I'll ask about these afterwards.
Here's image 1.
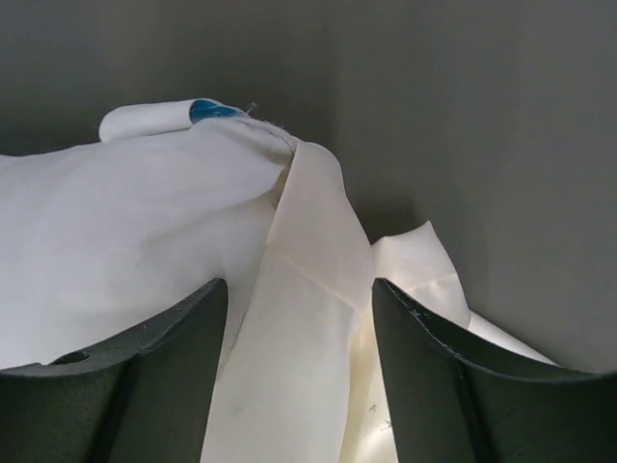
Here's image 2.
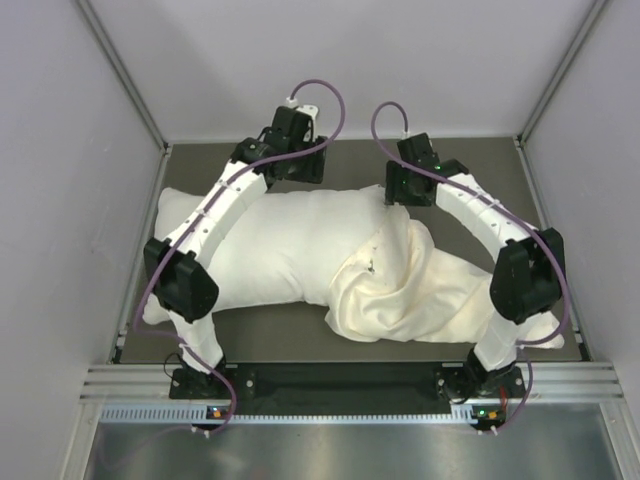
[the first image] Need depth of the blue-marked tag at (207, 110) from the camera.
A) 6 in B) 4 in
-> A
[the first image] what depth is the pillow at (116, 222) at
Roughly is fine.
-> 5 in.
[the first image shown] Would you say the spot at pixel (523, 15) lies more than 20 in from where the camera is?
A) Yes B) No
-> B
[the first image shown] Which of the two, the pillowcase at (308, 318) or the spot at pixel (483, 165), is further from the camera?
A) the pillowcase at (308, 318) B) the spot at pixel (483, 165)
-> B
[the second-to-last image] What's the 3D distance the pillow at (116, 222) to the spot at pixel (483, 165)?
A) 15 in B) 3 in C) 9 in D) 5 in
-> C
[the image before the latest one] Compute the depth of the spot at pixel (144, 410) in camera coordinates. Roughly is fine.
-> 3 in.
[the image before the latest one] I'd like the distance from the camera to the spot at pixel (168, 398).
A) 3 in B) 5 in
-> A
